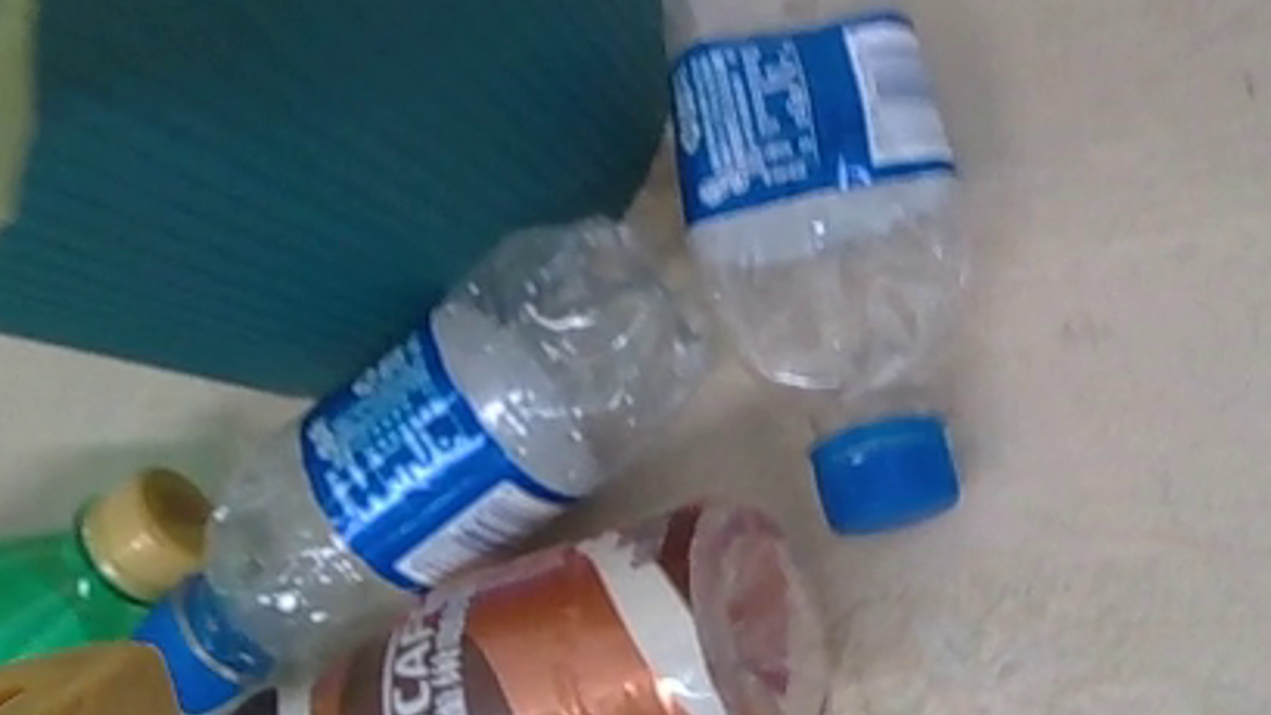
**If someone behind the camera can't find the brown Nescafe bottle at (523, 694), should I say check to the left or right of the loose blue cap at (887, 467)?**
left

**Which way should the wrist camera pan, right or left, to push the loose blue cap at (887, 467) out of the image soonest?**
left

